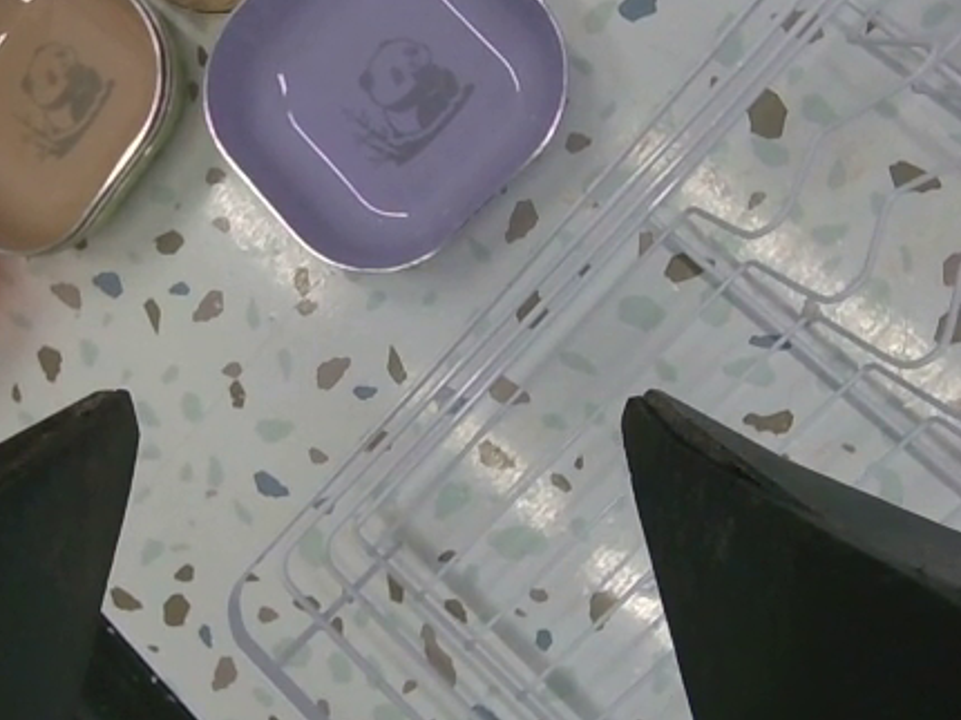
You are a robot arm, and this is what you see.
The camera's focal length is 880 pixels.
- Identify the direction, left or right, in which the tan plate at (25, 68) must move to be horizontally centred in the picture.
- Right
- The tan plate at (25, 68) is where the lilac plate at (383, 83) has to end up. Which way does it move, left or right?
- Left
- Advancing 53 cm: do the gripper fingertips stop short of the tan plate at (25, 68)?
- Nope
